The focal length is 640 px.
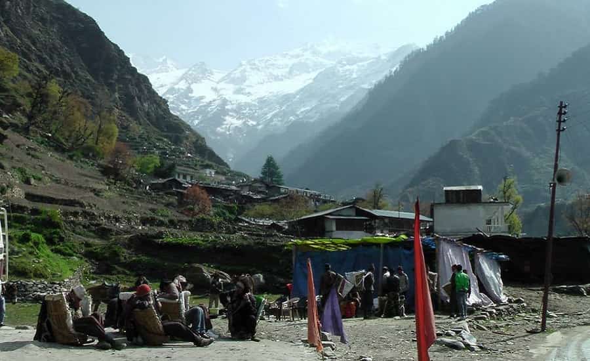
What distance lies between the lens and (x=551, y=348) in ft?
49.5

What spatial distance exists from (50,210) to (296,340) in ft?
134

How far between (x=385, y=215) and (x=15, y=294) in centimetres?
5402

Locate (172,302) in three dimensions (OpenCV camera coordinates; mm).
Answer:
(-2498, 2472, 12953)

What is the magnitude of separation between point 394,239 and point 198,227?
4429cm

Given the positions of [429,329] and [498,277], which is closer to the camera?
[429,329]

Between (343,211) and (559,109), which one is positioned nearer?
(559,109)

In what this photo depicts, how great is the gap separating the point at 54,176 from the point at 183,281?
2281 inches

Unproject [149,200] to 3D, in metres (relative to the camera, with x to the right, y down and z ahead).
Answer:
(-17.60, 2.42, 77.25)

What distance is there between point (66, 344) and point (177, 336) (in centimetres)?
204

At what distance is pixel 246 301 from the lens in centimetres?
1336

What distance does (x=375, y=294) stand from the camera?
22.6 meters

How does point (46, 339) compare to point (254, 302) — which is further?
point (254, 302)

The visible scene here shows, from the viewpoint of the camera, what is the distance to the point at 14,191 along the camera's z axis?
177ft

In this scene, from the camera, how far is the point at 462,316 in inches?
742

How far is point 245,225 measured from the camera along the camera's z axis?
73.9 metres

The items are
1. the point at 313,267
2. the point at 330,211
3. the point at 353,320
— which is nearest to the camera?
the point at 353,320

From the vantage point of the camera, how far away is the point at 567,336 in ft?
58.0

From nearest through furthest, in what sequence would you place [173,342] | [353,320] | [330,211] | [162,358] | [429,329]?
[429,329]
[162,358]
[173,342]
[353,320]
[330,211]

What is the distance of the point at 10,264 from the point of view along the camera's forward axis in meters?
32.7

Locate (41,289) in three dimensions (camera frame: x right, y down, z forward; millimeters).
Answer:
(-11667, 4996, 29344)

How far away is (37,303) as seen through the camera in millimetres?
27016

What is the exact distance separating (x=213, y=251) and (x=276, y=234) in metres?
16.1
